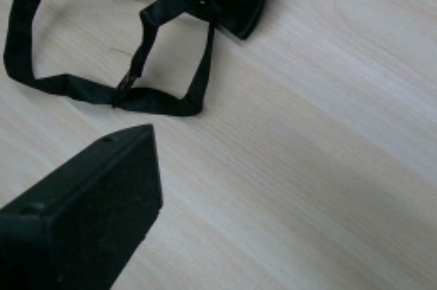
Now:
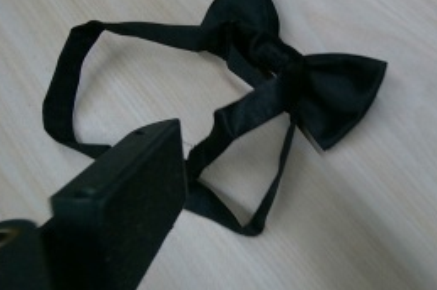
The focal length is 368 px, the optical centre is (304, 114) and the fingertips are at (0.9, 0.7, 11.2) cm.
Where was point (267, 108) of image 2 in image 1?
[180, 3]
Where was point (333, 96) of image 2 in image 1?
out of view
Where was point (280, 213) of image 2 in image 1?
[216, 95]
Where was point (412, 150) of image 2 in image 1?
[311, 25]
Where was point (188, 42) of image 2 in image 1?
out of view
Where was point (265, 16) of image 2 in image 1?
out of view
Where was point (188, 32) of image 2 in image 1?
out of view
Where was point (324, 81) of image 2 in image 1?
out of view
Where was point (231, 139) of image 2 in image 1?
[156, 28]
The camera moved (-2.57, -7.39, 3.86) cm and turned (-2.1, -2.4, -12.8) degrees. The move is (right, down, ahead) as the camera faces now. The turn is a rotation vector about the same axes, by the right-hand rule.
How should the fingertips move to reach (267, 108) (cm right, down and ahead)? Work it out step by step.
Same point in image 1: (180, 3)
Lens distortion: small
Corrected for the turn = (180, 3) rotated by (2.1, 2.4, 12.8) degrees = (224, -34)
Shift in y = -34 − 108 = -142 px
Pixels from centre = -34 − 114 = -148 px
Depth = (focal length × move down − pixels from centre × move ahead) / shift = (368 × (-7.39) − (-148) × 3.86) / (-142) = (-2719.52 − (-571.28)) / (-142) = -2148.24 / (-142) = 15.1 cm
Right of the camera = (x − centre x) × depth / focal length = (267 − 304) × 15.1 / 368 = -1.5 cm
Down from the camera = (y − centre y) × depth / focal length = (108 − 114) × 15.1 / 368 = -0.2 cm
Offset = (right, down, depth) − fingertips = (-1.5, -0.2, 15.1) − (0.9, 0.7, 11.2) = (-2.4, -0.9, 3.9) cm
Is that point where the fingertips would close? no
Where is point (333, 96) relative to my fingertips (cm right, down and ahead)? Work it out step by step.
Same point in image 1: out of view, so can't triangulate
Depth by eye ≈ 17.2 cm
Right of the camera = (x − centre x) × depth / focal length = (333 − 304) × 17.2 / 368 = 1.4 cm
Down from the camera = (y − centre y) × depth / focal length = (96 − 114) × 17.2 / 368 = -0.8 cm
Offset = (right, down, depth) − fingertips = (1.4, -0.8, 17.2) − (0.9, 0.7, 11.2) = (0.5, -1.5, 6.0) cm
Is that point where the fingertips would close? no
